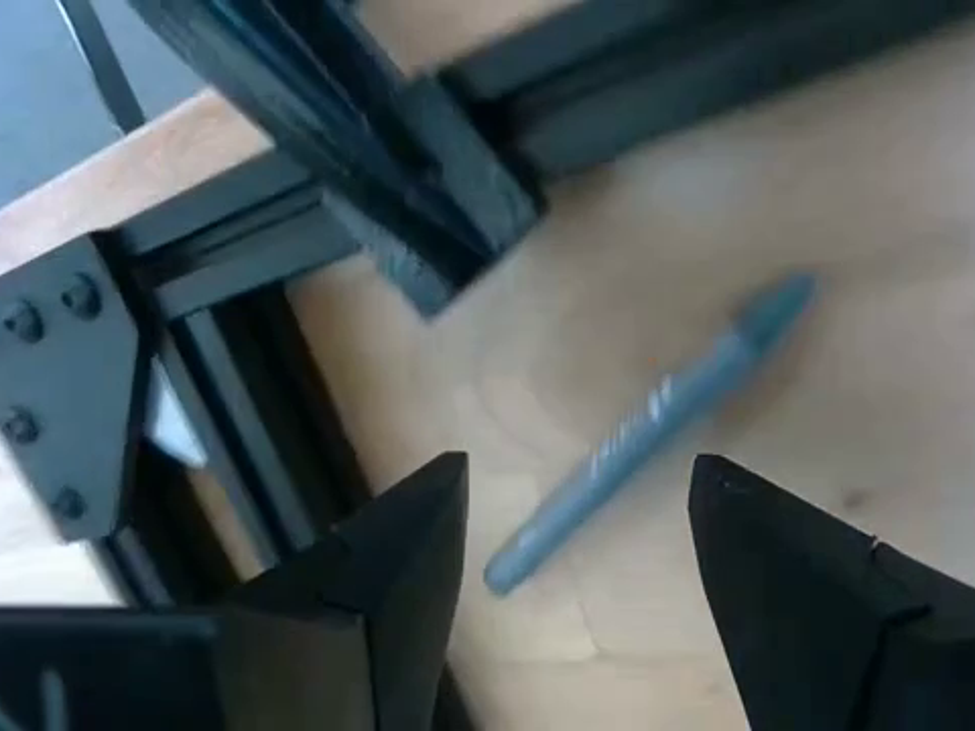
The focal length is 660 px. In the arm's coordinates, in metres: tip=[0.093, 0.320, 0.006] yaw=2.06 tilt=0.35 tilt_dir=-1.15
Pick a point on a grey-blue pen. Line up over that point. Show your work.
Grey-blue pen: pixel (651, 431)
Going straight down, the gripper lands at: (608, 446)
Offset right in the image ~ 0.008 m
Offset up in the image ~ 0.005 m
Image right, in the arm's axes = (cos(yaw), sin(yaw)) = (cos(2.06), sin(2.06)) = (-0.470, 0.883)
Image up, in the arm's axes = (-sin(yaw), cos(yaw)) = (-0.883, -0.470)
Move = offset right * image right + offset up * image up = 0.008 * (-0.470, 0.883) + 0.005 * (-0.883, -0.470) = (-0.008, 0.005) m
New position = tip + move = (0.093, 0.320) + (-0.008, 0.005) = (0.085, 0.325) m
Distance to move = sqrt((-0.008)**2 + 0.005**2) = 0.009 m
Lined up already (within 0.02 m)? 0.009 < 0.02, so yes
